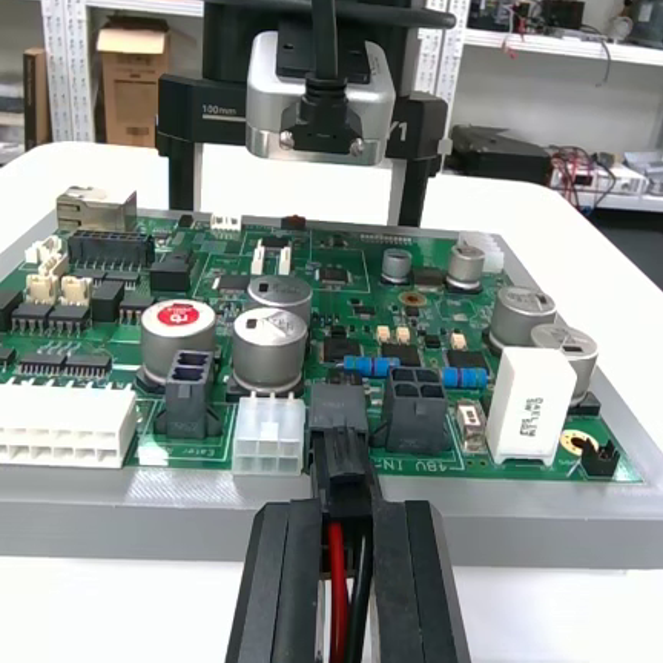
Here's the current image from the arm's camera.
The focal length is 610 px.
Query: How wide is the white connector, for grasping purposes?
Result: 15 millimetres
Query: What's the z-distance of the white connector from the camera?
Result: 127 millimetres
